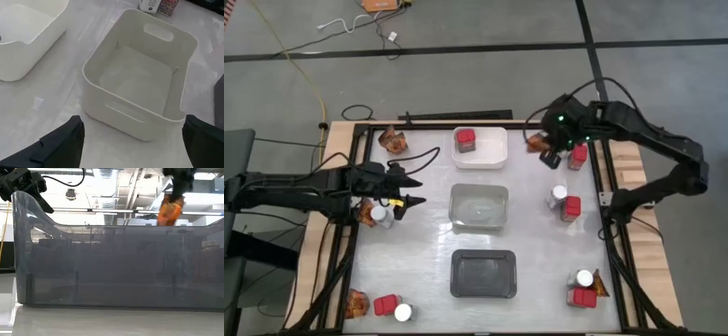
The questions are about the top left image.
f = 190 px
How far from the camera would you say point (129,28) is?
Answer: From the lens, point (129,28) is about 14.1 in away.
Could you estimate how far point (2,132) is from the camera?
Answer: Point (2,132) is at a depth of 9.5 in.
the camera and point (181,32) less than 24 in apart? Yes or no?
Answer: yes
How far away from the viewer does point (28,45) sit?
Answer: The camera sees point (28,45) at a depth of 10.0 in.
